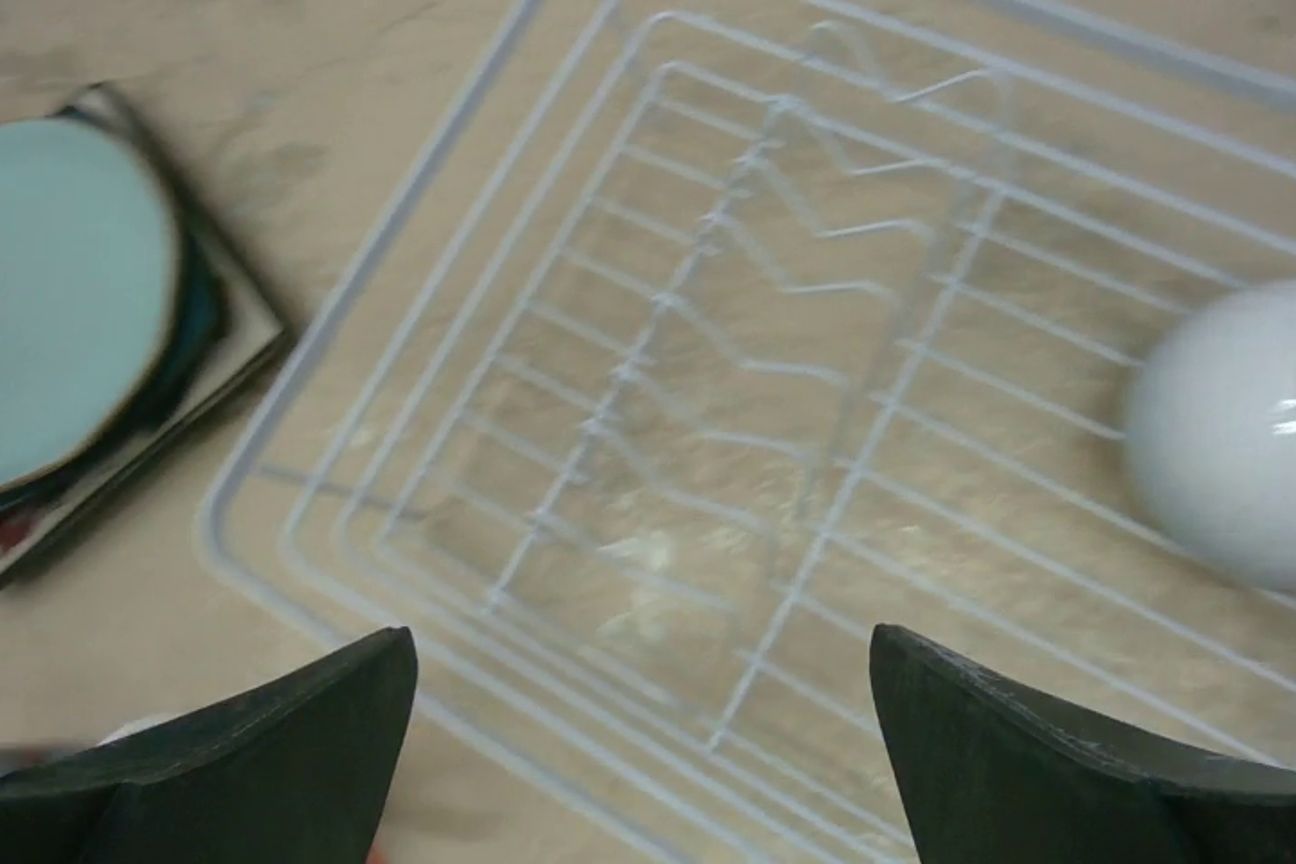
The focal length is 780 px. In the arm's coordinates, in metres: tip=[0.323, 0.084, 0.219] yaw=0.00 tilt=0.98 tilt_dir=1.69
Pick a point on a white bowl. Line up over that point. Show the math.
White bowl: at (1262, 395)
Spot straight below the gripper: (719, 632)
Gap right in the image ~ 0.187 m
Gap up in the image ~ 0.075 m
Image right, in the arm's axes = (cos(yaw), sin(yaw)) = (cos(0.00), sin(0.00)) = (1.000, 0.000)
Image up, in the arm's axes = (-sin(yaw), cos(yaw)) = (0.000, 1.000)
Move = gap right * image right + gap up * image up = 0.187 * (1.000, 0.000) + 0.075 * (0.000, 1.000) = (0.187, 0.075) m
Goal = tip + move = (0.323, 0.084) + (0.187, 0.075) = (0.510, 0.159) m
Length of the move = sqrt(0.187**2 + 0.075**2) = 0.201 m
Lined up before moving (within 0.02 m)? 0.201 >= 0.02, so no
